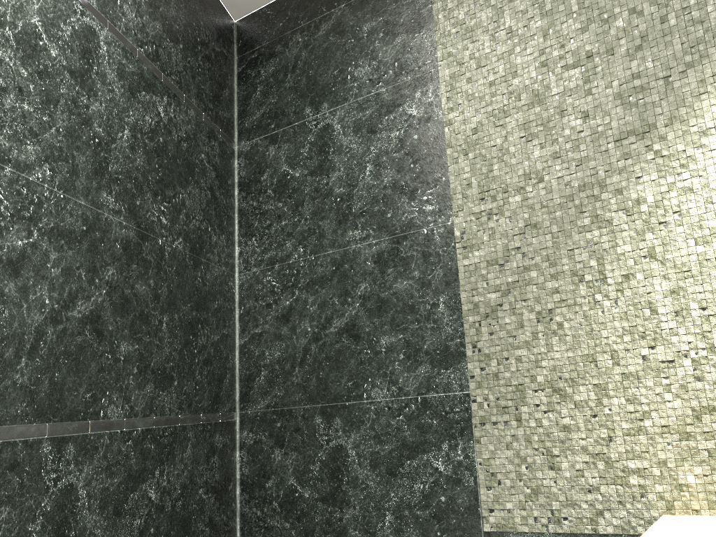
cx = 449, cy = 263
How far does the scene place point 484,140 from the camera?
6.52ft

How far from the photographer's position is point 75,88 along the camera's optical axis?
5.20ft

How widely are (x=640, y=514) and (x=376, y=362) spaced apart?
3.11 ft

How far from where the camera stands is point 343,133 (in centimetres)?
232

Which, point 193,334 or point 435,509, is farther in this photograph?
point 193,334

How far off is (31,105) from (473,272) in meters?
1.23

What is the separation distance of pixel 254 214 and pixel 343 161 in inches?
19.3

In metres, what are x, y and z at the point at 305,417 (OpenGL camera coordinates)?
(-0.52, -0.56, -2.20)

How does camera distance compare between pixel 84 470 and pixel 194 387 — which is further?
pixel 194 387

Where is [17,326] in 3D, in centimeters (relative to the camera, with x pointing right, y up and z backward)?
(-93, -13, -132)

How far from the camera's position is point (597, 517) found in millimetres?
1632

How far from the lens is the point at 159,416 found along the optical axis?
184cm

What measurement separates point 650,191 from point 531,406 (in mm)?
697

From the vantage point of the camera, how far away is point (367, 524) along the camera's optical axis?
6.58 ft

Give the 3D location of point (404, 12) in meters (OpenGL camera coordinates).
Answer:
(-0.17, 0.92, -2.25)

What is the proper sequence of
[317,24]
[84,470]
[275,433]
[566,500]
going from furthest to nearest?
[317,24]
[275,433]
[566,500]
[84,470]

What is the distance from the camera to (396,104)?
2203 millimetres

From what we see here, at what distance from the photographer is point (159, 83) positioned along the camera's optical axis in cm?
203

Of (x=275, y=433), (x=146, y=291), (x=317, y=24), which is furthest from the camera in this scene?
(x=317, y=24)

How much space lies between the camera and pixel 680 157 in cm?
166

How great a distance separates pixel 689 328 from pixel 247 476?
1.69 m

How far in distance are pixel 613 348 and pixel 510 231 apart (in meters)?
0.47

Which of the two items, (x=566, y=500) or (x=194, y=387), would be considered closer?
(x=566, y=500)
